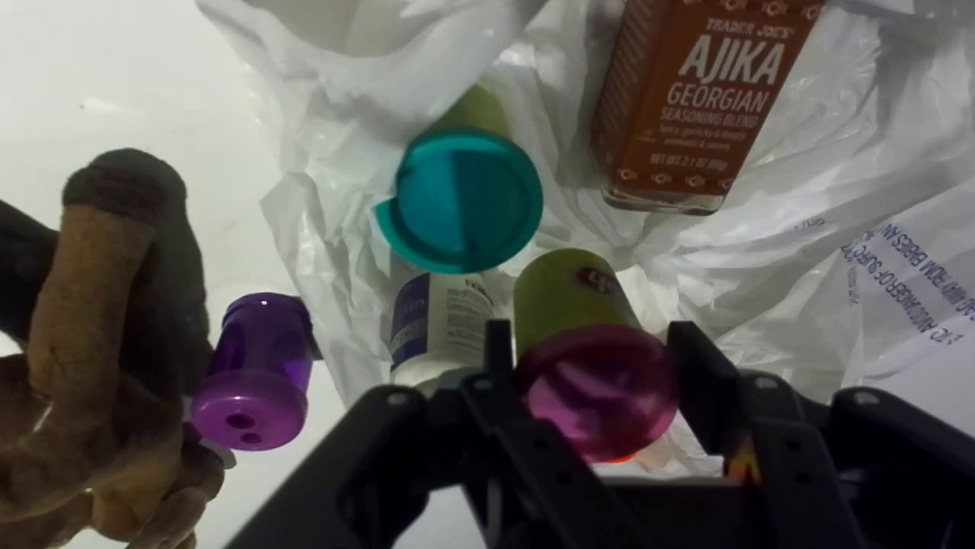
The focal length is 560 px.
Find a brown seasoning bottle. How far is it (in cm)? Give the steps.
Location: (700, 106)
Opposite edges: (607, 71), (767, 116)
Size in the image = sqrt((767 - 607)^2 + (116 - 71)^2) = 166 px
Physical size: about 5.3 cm
Depth = focal length * physical size / size in the image = 560 * 5.3 / 166 = 17.9 cm
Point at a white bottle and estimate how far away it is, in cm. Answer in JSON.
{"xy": [442, 325], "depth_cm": 22.0}
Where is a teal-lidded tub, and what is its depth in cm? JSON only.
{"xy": [465, 198], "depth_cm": 16.9}
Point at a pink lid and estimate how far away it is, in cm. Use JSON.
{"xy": [602, 392], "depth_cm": 13.6}
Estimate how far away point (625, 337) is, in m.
0.136
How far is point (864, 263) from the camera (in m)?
0.248
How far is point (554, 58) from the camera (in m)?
0.192
